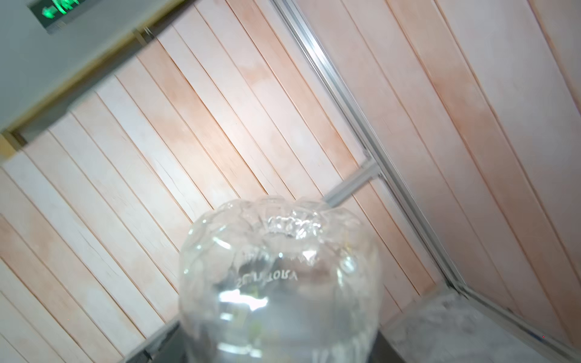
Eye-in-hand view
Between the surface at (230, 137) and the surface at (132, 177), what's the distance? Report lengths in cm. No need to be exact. 27 cm.
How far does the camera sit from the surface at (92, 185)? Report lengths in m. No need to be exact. 0.53 m.
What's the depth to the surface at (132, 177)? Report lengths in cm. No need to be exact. 53 cm.
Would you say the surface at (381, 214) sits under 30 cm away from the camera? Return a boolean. False
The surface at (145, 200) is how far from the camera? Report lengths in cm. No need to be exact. 54 cm.
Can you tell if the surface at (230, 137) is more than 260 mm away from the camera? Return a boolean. True
